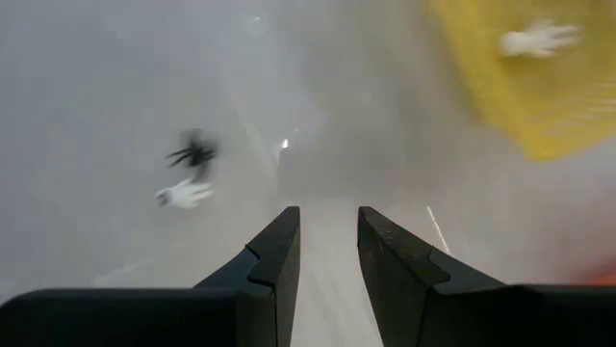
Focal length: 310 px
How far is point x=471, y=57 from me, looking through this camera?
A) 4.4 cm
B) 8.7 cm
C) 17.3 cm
C)
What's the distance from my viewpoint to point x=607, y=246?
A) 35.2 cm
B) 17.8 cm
B)
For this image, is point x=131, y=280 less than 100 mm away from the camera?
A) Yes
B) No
B)
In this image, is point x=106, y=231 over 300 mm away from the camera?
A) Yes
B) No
B)
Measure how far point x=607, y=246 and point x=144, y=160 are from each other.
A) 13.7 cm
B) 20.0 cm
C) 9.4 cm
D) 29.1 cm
D)
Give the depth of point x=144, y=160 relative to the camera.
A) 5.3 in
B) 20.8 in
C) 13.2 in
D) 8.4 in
D)
